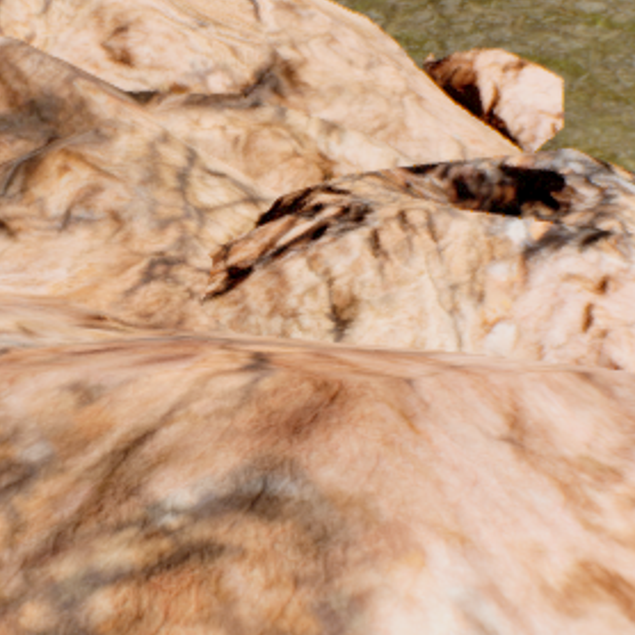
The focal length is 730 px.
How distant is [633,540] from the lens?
303cm

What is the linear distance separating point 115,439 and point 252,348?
135 cm

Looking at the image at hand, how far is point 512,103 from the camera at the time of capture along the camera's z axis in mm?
16790

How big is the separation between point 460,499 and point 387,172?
7.43m

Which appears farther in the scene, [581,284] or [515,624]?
[581,284]

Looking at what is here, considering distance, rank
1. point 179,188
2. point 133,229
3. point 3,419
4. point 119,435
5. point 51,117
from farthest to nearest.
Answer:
1. point 51,117
2. point 179,188
3. point 133,229
4. point 3,419
5. point 119,435

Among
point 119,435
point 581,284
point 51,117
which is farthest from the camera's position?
point 51,117

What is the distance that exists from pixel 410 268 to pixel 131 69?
30.0ft

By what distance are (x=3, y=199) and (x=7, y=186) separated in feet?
0.96

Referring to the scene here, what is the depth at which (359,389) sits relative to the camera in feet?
9.74

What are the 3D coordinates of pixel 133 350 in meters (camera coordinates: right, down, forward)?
(-1.06, 0.19, 4.06)

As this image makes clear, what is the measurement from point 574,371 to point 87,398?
252 cm

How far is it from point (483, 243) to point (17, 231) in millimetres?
5284

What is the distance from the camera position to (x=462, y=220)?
7317mm

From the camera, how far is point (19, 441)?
118 inches

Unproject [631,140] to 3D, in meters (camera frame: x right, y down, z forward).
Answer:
(6.09, -3.57, 16.15)

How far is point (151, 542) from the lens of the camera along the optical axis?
8.13 ft

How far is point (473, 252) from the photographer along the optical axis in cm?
720

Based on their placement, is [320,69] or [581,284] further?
[320,69]

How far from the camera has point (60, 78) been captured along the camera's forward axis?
437 inches

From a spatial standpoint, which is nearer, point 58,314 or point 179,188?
point 58,314

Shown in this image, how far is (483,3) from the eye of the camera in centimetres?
2185

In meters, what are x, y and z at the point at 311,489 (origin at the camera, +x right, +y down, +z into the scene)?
(-0.04, 0.60, 2.61)
